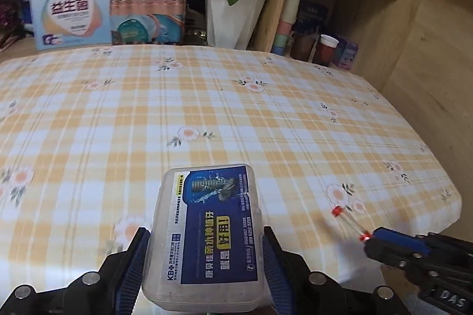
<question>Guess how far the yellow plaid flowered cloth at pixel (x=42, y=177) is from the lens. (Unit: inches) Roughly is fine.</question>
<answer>About 10 in from the camera.</answer>
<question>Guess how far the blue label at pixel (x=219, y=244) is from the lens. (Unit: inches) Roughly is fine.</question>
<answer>About 4 in from the camera.</answer>
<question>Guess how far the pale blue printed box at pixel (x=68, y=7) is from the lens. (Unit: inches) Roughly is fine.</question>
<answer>About 20 in from the camera.</answer>
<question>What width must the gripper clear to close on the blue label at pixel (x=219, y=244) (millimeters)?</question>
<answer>It's about 32 mm across.</answer>
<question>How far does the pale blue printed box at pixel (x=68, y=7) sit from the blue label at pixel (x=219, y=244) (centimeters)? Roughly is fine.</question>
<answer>My estimate is 76 cm.</answer>
